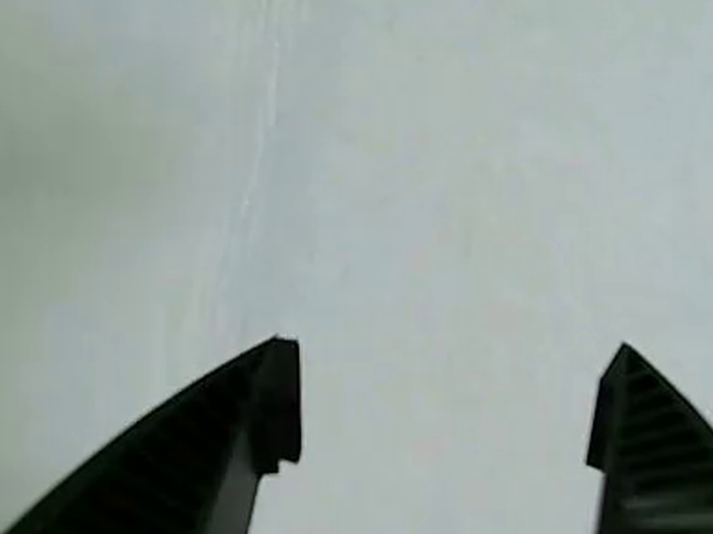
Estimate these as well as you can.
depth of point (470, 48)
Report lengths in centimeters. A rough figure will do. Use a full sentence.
The distance between the lens and point (470, 48) is 28 centimeters.
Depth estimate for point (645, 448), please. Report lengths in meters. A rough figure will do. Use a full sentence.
Point (645, 448) lies at roughly 0.10 meters from the camera.
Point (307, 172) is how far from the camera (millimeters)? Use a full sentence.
Point (307, 172) lies at roughly 272 millimeters from the camera.
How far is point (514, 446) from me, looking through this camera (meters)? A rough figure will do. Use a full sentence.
From where the picture was taken, point (514, 446) is about 0.26 meters away.
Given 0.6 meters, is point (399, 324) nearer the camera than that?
yes
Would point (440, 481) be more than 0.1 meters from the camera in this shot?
yes
